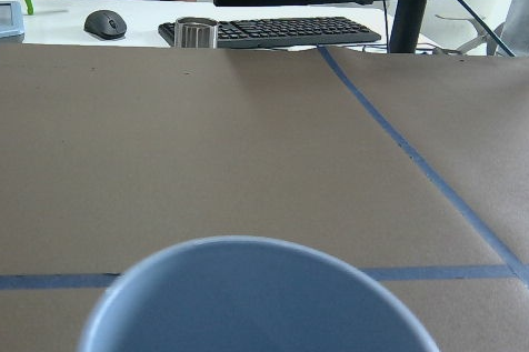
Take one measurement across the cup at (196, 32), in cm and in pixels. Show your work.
Real size ≈ 5.6 cm
Edge pixels: (175, 32), (217, 32)
Size in pixels = 217 - 175 = 42 px
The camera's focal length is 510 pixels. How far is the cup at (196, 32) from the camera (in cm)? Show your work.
Depth = focal length * real size / size in pixels = 510 * 5.6 / 42 = 68.0 cm
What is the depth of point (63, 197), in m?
0.34
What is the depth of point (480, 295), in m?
0.28
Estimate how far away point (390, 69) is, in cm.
61.3
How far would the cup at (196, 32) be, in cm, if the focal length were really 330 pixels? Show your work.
Depth = focal length * real size / size in pixels = 330 * 5.6 / 42 = 44.0 cm
